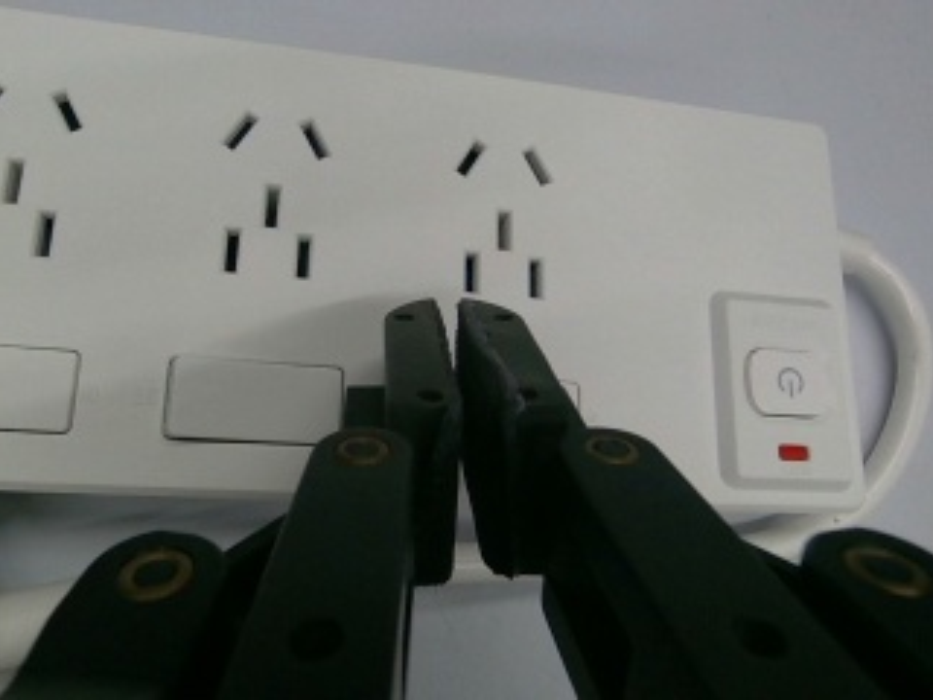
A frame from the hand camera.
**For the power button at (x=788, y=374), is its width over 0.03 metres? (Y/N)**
N

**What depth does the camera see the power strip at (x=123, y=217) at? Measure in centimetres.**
The range from the camera to the power strip at (x=123, y=217) is 11.0 centimetres.

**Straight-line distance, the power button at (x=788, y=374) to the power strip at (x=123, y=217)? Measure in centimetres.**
Measured point to point, the power button at (x=788, y=374) and the power strip at (x=123, y=217) are 12.9 centimetres apart.

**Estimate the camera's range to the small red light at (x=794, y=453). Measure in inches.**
The small red light at (x=794, y=453) lies at roughly 4.8 inches from the camera.

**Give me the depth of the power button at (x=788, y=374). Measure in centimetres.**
Along the camera's viewing axis, the power button at (x=788, y=374) is 12.4 centimetres out.

